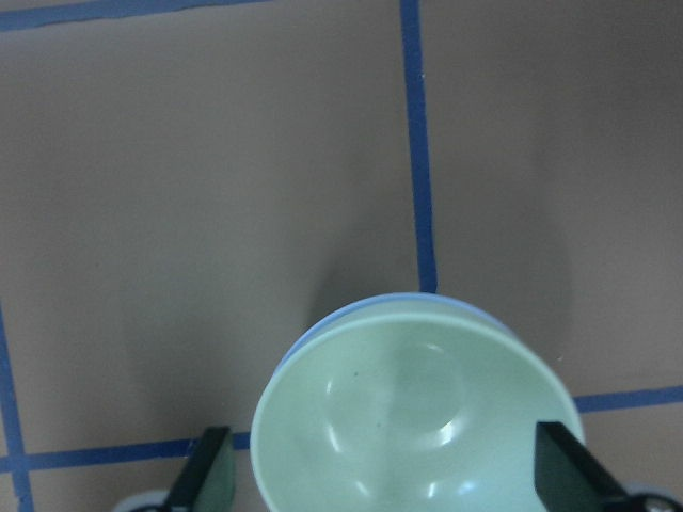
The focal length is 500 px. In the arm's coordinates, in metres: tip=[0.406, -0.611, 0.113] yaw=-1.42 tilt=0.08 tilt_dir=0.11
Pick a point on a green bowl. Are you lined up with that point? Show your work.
Green bowl: at (407, 404)
Spot straight below the gripper: (366, 358)
Offset right in the picture ~ 0.022 m
Offset up in the picture ~ -0.028 m
Picture right, in the arm's axes = (cos(yaw), sin(yaw)) = (cos(-1.42), sin(-1.42)) = (0.150, -0.989)
Picture up, in the arm's axes = (-sin(yaw), cos(yaw)) = (0.989, 0.150)
Move = offset right * picture right + offset up * picture up = 0.022 * (0.150, -0.989) + (-0.028) * (0.989, 0.150) = (-0.024, -0.026) m
New position = tip + move = (0.406, -0.611) + (-0.024, -0.026) = (0.382, -0.637) m
Distance to move = sqrt((-0.024)**2 + (-0.026)**2) = 0.035 m
Lined up (within 0.02 m)? 0.035 >= 0.02, so no
